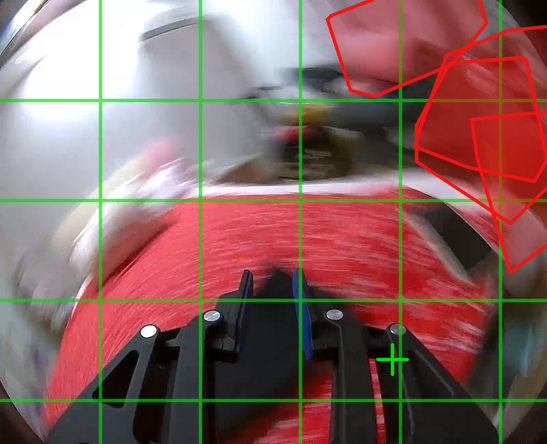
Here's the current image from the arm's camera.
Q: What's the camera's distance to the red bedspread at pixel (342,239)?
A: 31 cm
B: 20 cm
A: A
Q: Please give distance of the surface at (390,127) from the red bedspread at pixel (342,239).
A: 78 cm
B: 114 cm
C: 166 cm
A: A
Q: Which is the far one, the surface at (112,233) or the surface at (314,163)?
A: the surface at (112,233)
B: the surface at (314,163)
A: B
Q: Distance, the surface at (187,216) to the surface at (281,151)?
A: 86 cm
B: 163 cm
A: A
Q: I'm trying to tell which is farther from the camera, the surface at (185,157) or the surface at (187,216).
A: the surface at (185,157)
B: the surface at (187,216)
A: A
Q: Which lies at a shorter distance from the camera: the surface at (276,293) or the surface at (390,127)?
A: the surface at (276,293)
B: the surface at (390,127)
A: A
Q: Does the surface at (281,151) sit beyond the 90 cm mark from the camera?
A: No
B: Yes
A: B
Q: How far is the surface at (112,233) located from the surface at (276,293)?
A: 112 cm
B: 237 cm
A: A
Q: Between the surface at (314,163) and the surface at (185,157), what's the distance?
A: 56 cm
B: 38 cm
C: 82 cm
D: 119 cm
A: D
